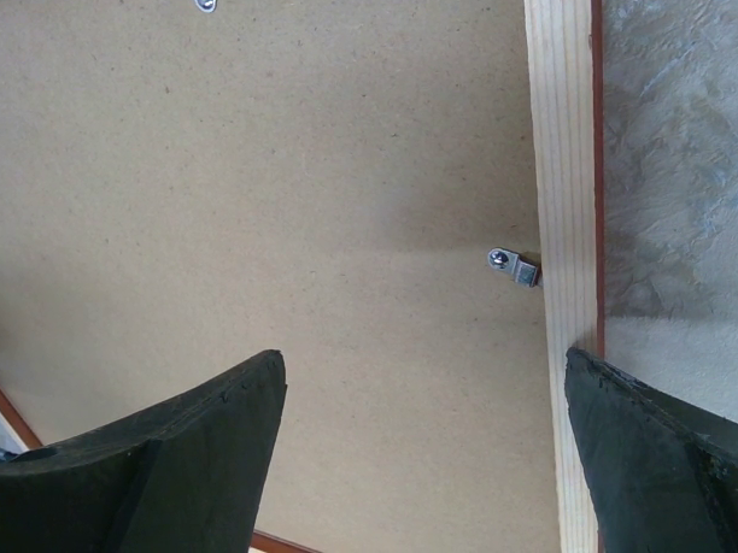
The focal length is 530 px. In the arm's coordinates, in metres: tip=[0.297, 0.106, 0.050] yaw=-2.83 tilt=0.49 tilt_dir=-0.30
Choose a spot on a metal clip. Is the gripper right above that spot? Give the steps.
Metal clip: at (508, 260)
Spot straight below the gripper: (466, 299)
Error right in the image: about 0.013 m
Error up in the image: about 0.019 m
Image right, in the arm's axes = (cos(yaw), sin(yaw)) = (cos(-2.83), sin(-2.83)) = (-0.952, -0.307)
Image up, in the arm's axes = (-sin(yaw), cos(yaw)) = (0.307, -0.952)
Move = error right * image right + error up * image up = 0.013 * (-0.952, -0.307) + 0.019 * (0.307, -0.952) = (-0.007, -0.022) m
Goal = tip + move = (0.297, 0.106) + (-0.007, -0.022) = (0.290, 0.084) m
Length of the move = sqrt((-0.007)^2 + (-0.022)^2) = 0.023 m
Lined up (within 0.02 m)? 0.023 >= 0.02, so no
